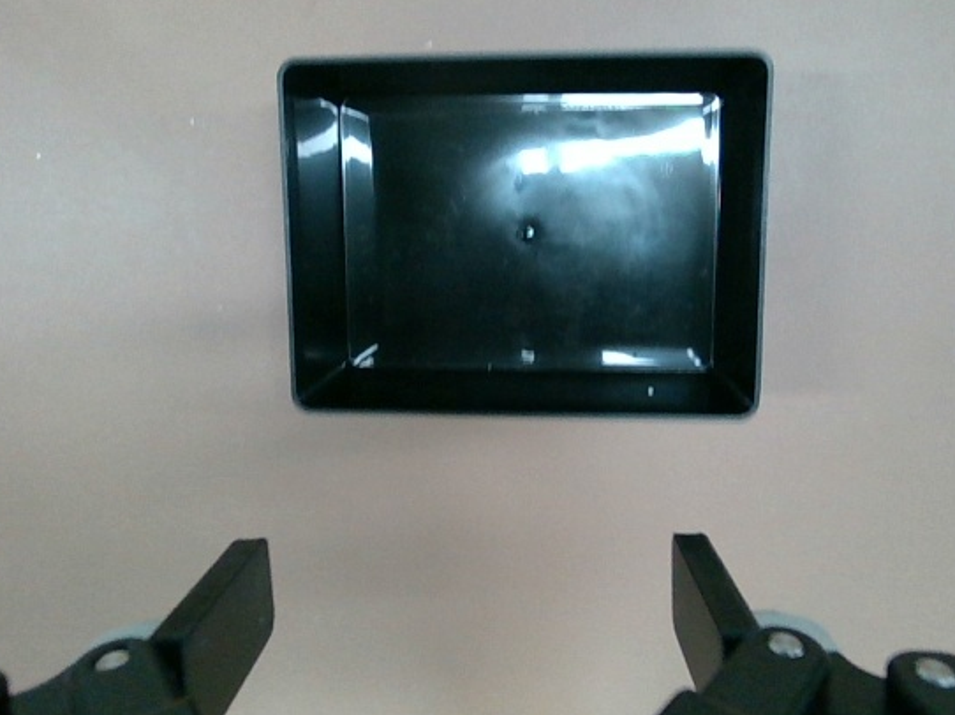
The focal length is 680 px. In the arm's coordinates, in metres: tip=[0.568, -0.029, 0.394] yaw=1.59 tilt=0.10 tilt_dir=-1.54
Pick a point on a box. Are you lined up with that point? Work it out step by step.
Box: pixel (525, 235)
Where the gripper would land: (546, 315)
Offset right in the image ~ -0.016 m
Offset up in the image ~ 0.065 m
Image right, in the arm's axes = (cos(yaw), sin(yaw)) = (cos(1.59), sin(1.59)) = (-0.019, 1.000)
Image up, in the arm's axes = (-sin(yaw), cos(yaw)) = (-1.000, -0.019)
Move = offset right * image right + offset up * image up = -0.016 * (-0.019, 1.000) + 0.065 * (-1.000, -0.019) = (-0.065, -0.017) m
Goal = tip + move = (0.568, -0.029) + (-0.065, -0.017) = (0.503, -0.046) m
Length of the move = sqrt((-0.065)**2 + (-0.017)**2) = 0.067 m
Lined up (within 0.02 m)? 0.067 >= 0.02, so no
